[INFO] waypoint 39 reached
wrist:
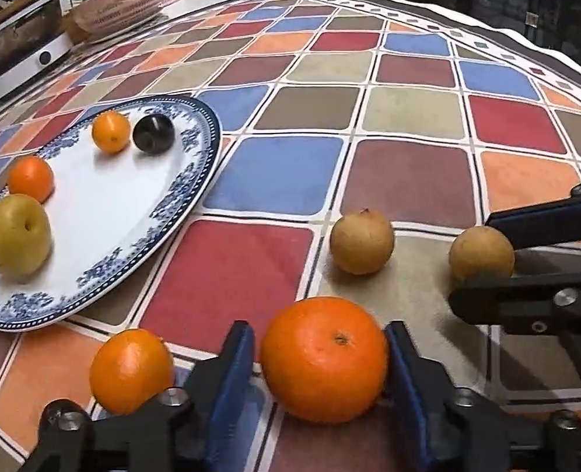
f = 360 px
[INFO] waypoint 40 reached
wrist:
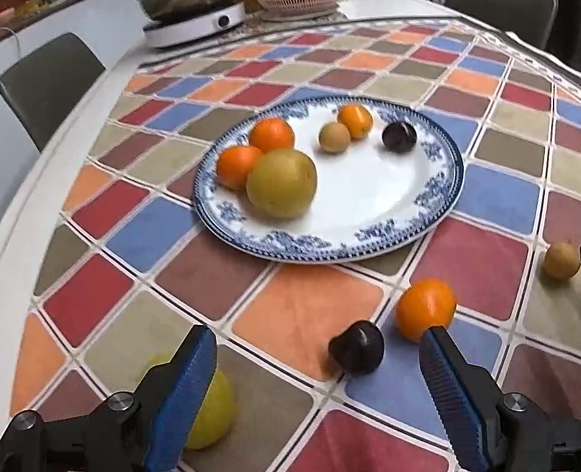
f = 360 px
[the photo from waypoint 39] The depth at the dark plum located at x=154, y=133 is 8.7 inches.
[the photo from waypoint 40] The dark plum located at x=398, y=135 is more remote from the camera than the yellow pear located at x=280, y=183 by 2.1 inches.
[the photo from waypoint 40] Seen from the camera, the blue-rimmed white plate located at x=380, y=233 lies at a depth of 8.8 inches.
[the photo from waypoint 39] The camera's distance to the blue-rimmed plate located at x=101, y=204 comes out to 8.2 inches.
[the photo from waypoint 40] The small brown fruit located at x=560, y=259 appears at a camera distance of 6.8 inches.
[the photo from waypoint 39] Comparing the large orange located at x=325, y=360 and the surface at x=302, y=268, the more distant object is the surface at x=302, y=268.
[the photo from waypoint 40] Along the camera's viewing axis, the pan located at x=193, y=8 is 25.5 inches out.
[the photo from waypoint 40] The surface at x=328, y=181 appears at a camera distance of 11.1 inches.
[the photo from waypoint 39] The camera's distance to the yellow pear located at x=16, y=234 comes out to 6.1 inches.
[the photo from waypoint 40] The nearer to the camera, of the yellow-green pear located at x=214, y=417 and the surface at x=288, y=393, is the yellow-green pear located at x=214, y=417.
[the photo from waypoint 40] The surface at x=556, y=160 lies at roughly 10.4 inches from the camera.
